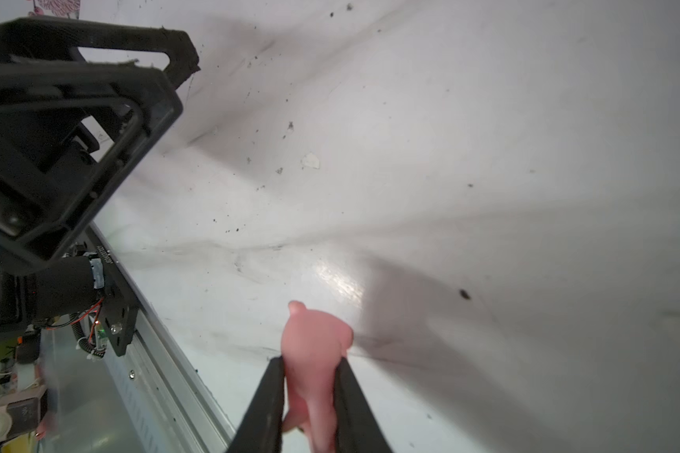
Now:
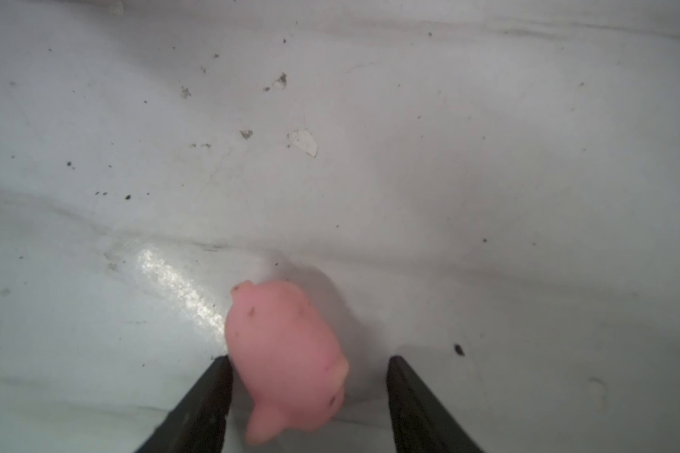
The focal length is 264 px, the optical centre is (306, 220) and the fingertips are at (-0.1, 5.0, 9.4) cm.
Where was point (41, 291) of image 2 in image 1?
[217, 288]
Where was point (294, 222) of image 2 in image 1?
[316, 218]
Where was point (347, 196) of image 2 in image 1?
[344, 188]
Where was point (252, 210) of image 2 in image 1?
[292, 218]
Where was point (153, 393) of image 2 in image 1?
[267, 339]
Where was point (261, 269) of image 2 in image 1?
[304, 255]
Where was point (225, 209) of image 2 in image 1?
[278, 222]
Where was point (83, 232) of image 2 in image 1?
[225, 254]
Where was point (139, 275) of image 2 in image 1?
[250, 272]
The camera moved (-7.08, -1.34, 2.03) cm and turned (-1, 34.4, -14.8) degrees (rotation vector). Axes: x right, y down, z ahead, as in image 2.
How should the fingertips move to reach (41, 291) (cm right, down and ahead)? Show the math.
Same point in image 1: (217, 288)
Lens distortion: small
Corrected for the turn = (217, 288) rotated by (1, -34.4, 14.8) degrees = (-71, 253)
Parallax in x = -71 - 41 = -112 px
Pixels from centre = -71 - 306 = -377 px
Depth = (focal length · move right - pixels from centre · move ahead) / parallax = (264 · (-7.08) - (-377) · 2.03) / (-112) = (-1869.12 - (-765.31)) / (-112) = -1103.81 / (-112) = 9.9 cm
Right of the camera = (x - centre x) · depth / focal length = (41 - 306) · 9.9 / 264 = -9.9 cm
Down from the camera = (y - centre y) · depth / focal length = (291 - 220) · 9.9 / 264 = 2.7 cm
Offset = (right, down, depth) - fingertips = (-9.9, 2.7, 9.9) - (-0.1, 5.0, 9.4) = (-9.8, -2.3, 0.5) cm
Is that point where the fingertips would close? no
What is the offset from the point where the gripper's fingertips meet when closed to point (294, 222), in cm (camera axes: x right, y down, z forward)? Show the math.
Same point in image 1: (316, 218)
Lens distortion: small
Corrected for the turn = (316, 218) rotated by (1, -34.4, 14.8) degrees = (143, 192)
Parallax in x = 143 - 294 = -151 px
Pixels from centre = 143 - 306 = -163 px
Depth = (focal length · move right - pixels from centre · move ahead) / parallax = (264 · (-7.08) - (-163) · 2.03) / (-151) = (-1869.12 - (-330.89)) / (-151) = -1538.23 / (-151) = 10.2 cm
Right of the camera = (x - centre x) · depth / focal length = (294 - 306) · 10.2 / 264 = -0.5 cm
Down from the camera = (y - centre y) · depth / focal length = (222 - 220) · 10.2 / 264 = 0.1 cm
Offset = (right, down, depth) - fingertips = (-0.5, 0.1, 10.2) - (-0.1, 5.0, 9.4) = (-0.4, -4.9, 0.8) cm
Is that point where the fingertips would close? no
